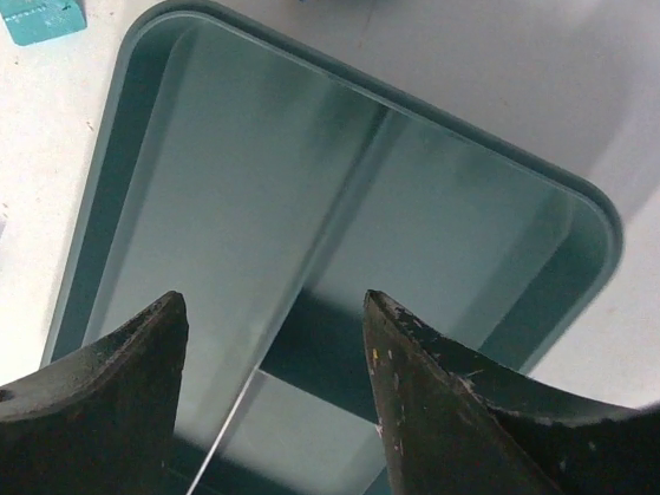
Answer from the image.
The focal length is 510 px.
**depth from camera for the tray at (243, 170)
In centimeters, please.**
about 17.9 centimeters

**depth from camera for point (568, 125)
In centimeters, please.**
about 16.5 centimeters

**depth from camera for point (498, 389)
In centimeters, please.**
about 8.1 centimeters

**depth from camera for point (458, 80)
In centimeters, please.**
about 16.2 centimeters

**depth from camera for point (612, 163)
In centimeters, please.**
about 16.8 centimeters

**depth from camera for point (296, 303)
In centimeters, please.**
about 19.9 centimeters

